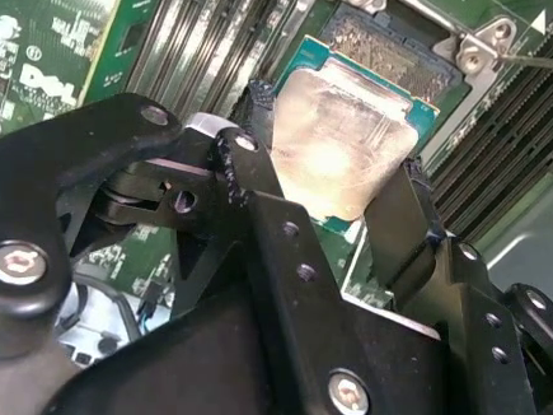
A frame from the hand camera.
Let me know the depth of the point at (342, 201).
154 mm
the depth at the cpu located at (331, 136)?
142 mm
Tell me the distance between the camera and the point at (439, 31).
166 mm
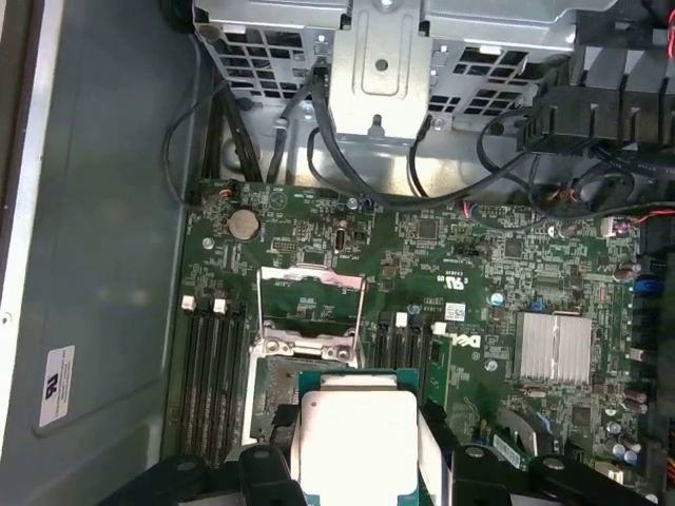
Let me know the depth of the point at (627, 336).
273 mm
the depth at the cpu cover located at (311, 341)?
265 mm
Tell me the distance between the camera and the point at (637, 426).
269 mm
